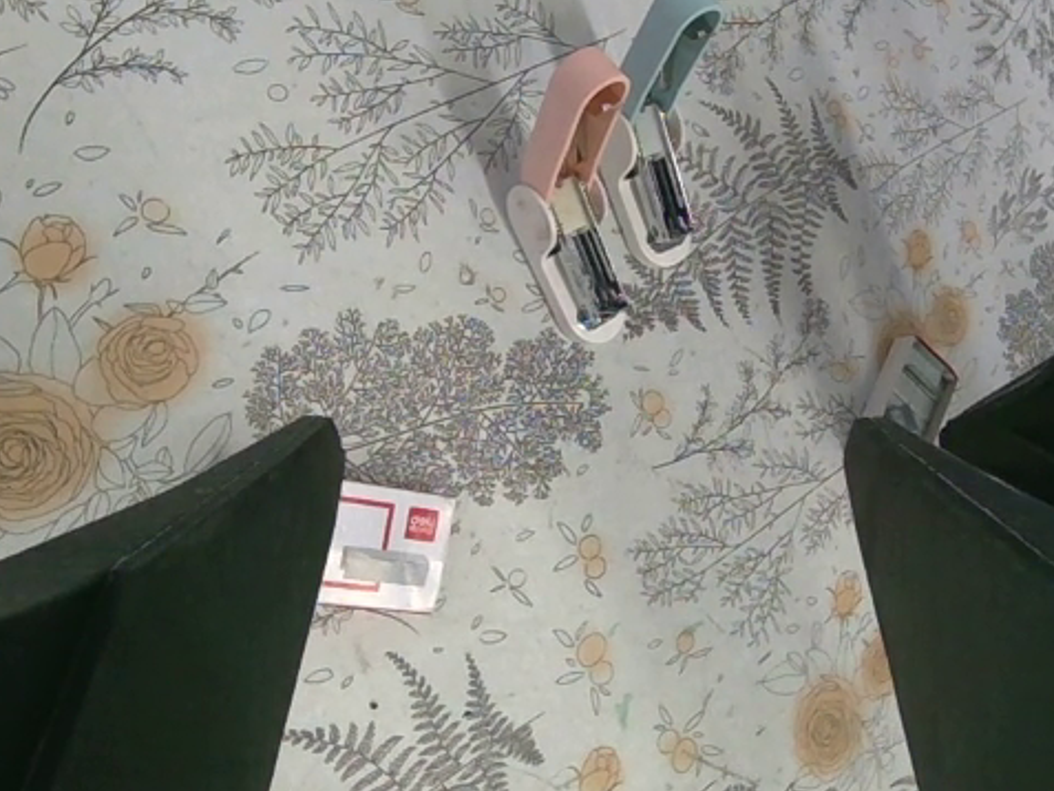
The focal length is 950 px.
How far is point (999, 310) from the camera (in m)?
0.507
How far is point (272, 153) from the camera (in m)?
0.303
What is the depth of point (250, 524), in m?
0.110
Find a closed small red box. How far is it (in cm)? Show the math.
Position in the image: (387, 544)
Edges: (377, 610), (398, 489)
Span in the image = √((398 - 377)² + (610 - 489)²) = 123 px
Physical span ≈ 3.7 cm
Depth = focal length × physical span / span in the image = 950 × 3.7 / 123 = 28.6 cm
